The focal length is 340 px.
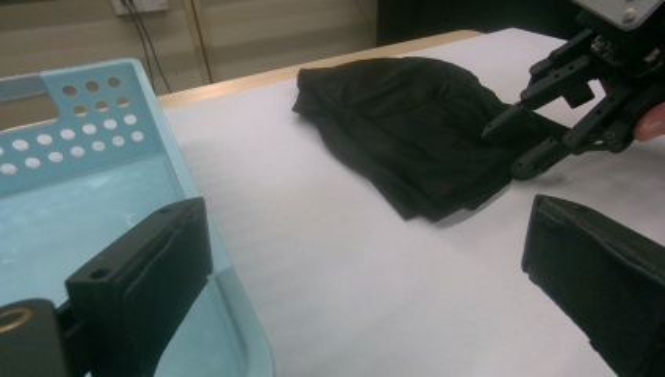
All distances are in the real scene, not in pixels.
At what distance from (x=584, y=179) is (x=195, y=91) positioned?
46.2 cm

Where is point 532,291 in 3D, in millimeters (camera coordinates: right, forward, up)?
(112, 191, -58)

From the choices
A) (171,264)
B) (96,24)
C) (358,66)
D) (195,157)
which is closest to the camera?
(171,264)

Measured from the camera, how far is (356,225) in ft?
0.770

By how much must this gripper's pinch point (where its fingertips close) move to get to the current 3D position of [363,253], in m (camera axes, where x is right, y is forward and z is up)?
(0.009, 0.101, -0.033)

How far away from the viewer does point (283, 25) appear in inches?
59.50

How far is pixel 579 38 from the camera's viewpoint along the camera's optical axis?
0.250 metres

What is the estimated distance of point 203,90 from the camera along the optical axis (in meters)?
0.478

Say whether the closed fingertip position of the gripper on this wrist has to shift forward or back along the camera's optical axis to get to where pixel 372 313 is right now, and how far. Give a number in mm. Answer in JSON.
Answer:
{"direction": "forward", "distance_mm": 69}

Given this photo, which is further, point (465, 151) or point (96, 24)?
point (96, 24)

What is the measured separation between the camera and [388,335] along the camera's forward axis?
172 millimetres

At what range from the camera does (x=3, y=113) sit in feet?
3.605

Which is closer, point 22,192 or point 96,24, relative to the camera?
point 22,192

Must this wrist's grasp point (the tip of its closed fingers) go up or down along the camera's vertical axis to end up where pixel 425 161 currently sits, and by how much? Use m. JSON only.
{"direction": "up", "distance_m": 0.029}

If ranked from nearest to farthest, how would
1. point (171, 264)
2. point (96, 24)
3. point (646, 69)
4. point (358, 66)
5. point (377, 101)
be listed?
point (171, 264) → point (646, 69) → point (377, 101) → point (358, 66) → point (96, 24)

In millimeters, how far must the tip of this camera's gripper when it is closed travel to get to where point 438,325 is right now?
100

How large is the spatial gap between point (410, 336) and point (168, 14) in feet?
4.689

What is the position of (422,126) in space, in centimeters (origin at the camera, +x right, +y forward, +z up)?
(8.0, 30.2, 5.5)

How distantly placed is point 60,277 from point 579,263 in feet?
0.844

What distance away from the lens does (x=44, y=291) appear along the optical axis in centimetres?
19.7

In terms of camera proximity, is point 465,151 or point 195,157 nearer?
point 465,151

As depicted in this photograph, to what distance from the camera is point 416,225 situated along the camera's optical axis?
23.3 centimetres

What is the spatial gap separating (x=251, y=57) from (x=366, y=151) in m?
1.398

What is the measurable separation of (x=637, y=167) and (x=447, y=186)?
17.9cm

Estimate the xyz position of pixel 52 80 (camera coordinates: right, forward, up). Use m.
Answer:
(-0.204, 0.245, 0.078)

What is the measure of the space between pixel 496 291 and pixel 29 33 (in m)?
1.436

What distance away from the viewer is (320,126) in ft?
1.047
